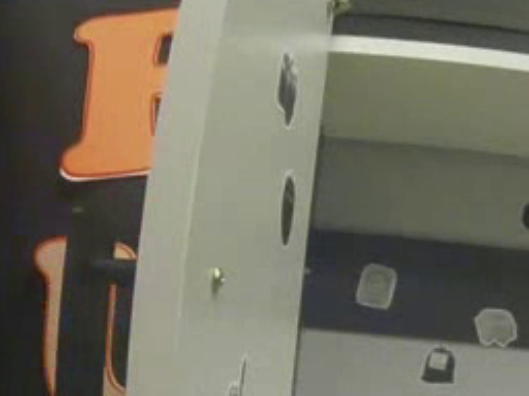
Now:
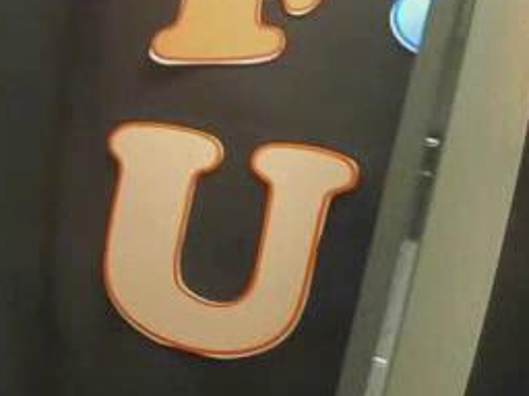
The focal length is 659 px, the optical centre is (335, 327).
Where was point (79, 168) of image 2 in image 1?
[12, 283]
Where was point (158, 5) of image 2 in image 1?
[63, 122]
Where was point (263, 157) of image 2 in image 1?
hidden
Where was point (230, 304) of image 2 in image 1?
out of view
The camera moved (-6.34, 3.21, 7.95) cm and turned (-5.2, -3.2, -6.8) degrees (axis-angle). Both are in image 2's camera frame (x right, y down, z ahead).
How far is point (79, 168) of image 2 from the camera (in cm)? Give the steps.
Same point in image 1: (12, 283)
Lens distortion: too large to triangulate
Estimated depth: about 79.5 cm
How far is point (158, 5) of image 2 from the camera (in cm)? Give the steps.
Same point in image 1: (63, 122)
Lens distortion: too large to triangulate
Estimated depth: about 76.6 cm
